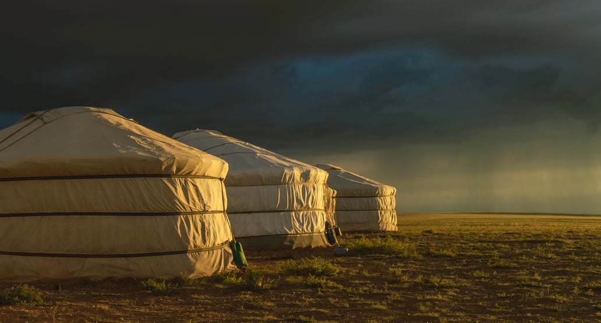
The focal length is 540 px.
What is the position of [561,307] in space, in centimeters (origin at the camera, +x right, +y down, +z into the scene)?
(296, 165, 615)

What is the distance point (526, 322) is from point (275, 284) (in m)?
3.37

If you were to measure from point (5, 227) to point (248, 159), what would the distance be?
6.07m

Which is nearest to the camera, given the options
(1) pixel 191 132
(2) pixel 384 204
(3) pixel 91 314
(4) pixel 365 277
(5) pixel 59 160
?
(3) pixel 91 314

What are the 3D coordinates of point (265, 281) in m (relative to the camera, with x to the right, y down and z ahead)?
(-0.48, 1.64, 7.45)

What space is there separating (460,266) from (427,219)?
3437 cm

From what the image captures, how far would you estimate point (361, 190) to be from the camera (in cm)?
1916

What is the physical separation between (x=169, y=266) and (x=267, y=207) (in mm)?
4636

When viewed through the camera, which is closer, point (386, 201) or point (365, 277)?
point (365, 277)

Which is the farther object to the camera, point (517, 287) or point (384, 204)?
point (384, 204)

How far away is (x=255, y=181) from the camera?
39.1ft

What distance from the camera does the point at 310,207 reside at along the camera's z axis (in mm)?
12781

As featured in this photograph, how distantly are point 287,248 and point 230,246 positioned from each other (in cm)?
355

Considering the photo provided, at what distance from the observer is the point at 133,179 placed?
7.35 m

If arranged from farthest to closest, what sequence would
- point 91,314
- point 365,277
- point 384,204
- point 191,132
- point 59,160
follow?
1. point 384,204
2. point 191,132
3. point 365,277
4. point 59,160
5. point 91,314

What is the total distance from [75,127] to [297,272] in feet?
13.1

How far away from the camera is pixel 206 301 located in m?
6.39

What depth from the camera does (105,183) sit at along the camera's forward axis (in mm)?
7273

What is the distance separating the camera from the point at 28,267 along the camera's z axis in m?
7.26

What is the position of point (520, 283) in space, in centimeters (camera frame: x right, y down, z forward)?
(315, 175, 778)

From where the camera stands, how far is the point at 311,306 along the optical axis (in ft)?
20.1

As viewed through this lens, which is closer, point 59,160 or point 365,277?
point 59,160

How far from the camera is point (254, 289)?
7.07 metres
